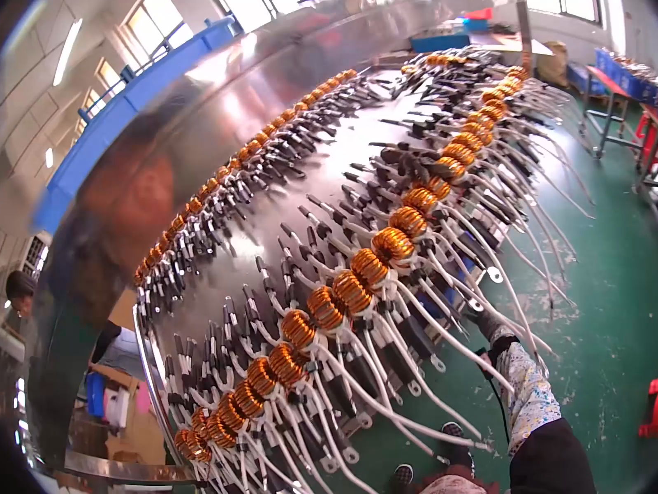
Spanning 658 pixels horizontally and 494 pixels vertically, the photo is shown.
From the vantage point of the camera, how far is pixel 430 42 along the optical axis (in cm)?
141.4

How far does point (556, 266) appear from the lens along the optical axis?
1031mm

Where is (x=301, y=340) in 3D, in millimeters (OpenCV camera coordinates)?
(-43, 142, 365)

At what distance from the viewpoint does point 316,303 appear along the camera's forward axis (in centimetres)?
37.4

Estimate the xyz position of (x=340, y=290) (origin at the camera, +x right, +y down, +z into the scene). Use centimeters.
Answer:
(1.8, 6.6, 37.6)

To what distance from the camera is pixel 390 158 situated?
502 mm

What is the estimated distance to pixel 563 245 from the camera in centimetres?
101.0

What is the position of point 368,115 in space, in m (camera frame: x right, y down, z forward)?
(0.134, -0.467, 0.808)

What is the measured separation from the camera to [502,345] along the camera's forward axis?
39.2 cm

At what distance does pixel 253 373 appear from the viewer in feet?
1.16

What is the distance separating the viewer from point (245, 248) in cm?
69.4

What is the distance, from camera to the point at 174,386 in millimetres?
449

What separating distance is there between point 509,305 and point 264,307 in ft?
3.89
